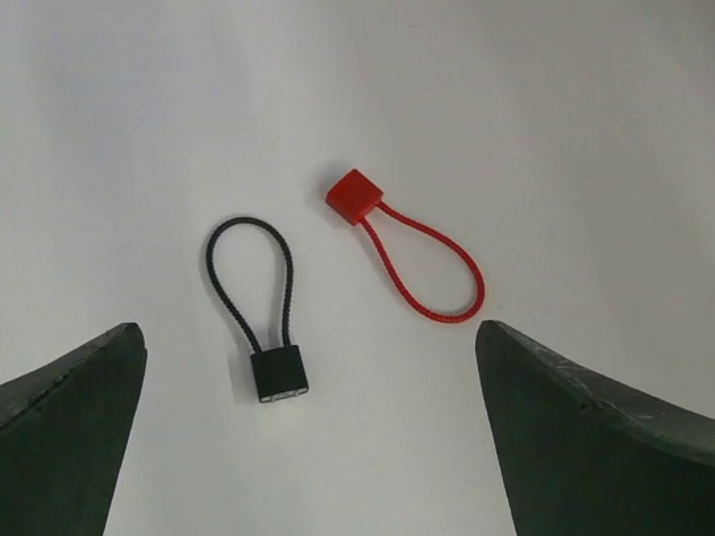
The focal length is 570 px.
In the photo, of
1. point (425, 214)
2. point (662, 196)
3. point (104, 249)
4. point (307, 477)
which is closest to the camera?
point (307, 477)

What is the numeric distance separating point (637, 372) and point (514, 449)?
0.341 meters

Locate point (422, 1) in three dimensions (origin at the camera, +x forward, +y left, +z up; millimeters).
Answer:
(534, -60, 250)

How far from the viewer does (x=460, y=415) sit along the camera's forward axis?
39.3 cm

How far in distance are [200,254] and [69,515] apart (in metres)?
0.325

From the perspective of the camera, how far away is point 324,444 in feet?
1.232

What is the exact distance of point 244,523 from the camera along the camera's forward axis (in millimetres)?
351

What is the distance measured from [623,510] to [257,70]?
1.534 feet

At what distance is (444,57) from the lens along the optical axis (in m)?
0.511

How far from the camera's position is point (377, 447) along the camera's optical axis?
1.242ft

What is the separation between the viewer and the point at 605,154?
1.606 feet

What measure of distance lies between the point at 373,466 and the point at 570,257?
0.221 m

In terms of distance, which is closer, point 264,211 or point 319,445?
point 319,445

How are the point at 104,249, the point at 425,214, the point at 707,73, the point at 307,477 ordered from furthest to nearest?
the point at 707,73 → the point at 425,214 → the point at 104,249 → the point at 307,477

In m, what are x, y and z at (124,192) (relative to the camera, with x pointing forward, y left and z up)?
(0.425, 0.180, 0.058)

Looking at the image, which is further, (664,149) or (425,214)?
(664,149)

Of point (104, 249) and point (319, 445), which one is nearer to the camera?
point (319, 445)

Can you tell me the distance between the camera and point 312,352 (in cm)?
39.7

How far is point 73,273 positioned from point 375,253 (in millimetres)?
223

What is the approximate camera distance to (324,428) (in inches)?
14.91

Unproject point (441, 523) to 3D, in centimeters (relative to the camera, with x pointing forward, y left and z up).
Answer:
(36.6, -5.3, -16.3)

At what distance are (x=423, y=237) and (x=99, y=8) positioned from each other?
35.6 cm

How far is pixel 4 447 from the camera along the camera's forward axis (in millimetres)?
79
